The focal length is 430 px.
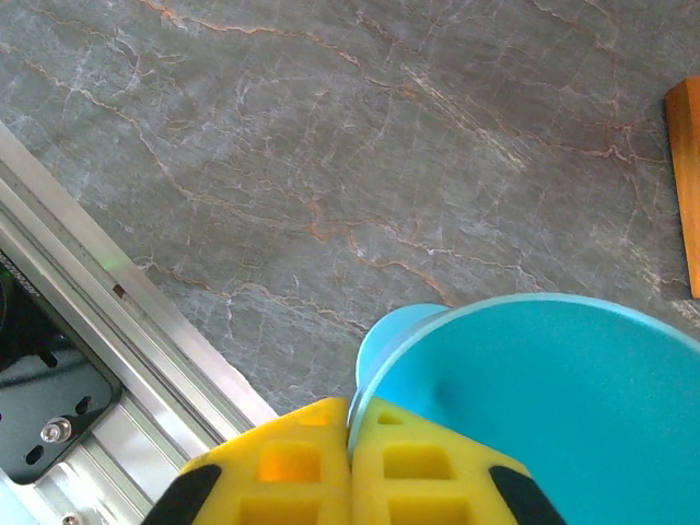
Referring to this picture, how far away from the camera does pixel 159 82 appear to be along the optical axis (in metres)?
0.263

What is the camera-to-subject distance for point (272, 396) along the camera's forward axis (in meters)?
0.234

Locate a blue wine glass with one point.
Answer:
(547, 405)

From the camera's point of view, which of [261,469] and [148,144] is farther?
[148,144]

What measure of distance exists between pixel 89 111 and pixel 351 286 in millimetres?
196

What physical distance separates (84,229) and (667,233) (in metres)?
0.338

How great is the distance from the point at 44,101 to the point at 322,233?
19.5 cm

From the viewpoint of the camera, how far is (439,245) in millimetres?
242

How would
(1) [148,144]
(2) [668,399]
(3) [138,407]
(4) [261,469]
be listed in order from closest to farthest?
(4) [261,469] < (2) [668,399] < (3) [138,407] < (1) [148,144]

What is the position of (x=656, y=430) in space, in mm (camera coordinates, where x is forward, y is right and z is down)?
(97, 69, 39)

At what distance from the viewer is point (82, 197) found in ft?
0.835

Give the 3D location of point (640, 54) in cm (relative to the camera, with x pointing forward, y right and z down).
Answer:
(25.5, 17.2, -12.3)

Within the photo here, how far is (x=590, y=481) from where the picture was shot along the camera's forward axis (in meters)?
0.109

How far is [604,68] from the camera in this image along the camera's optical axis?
255 mm

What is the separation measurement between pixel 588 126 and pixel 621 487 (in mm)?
211

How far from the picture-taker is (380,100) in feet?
0.841

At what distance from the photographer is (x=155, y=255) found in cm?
24.8

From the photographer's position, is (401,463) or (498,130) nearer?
(401,463)
